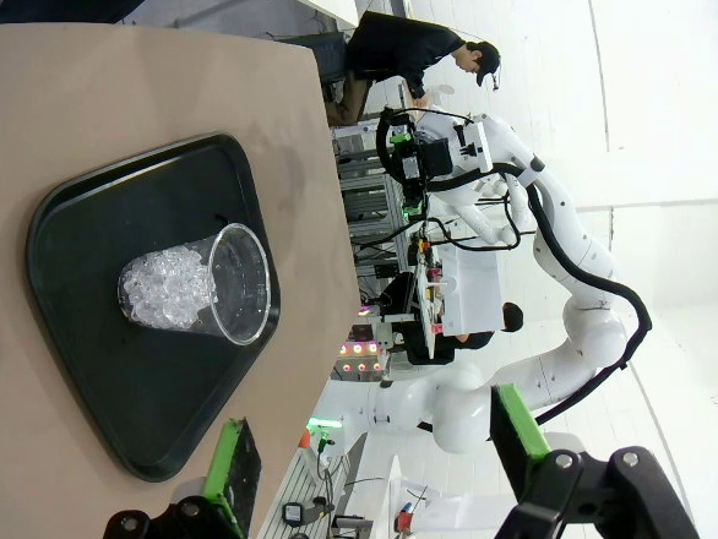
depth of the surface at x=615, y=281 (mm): 710
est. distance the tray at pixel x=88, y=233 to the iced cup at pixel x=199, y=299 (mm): 109
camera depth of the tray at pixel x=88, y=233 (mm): 300
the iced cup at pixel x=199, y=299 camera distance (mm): 302
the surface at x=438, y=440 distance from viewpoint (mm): 850
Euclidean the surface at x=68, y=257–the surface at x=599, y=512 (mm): 344
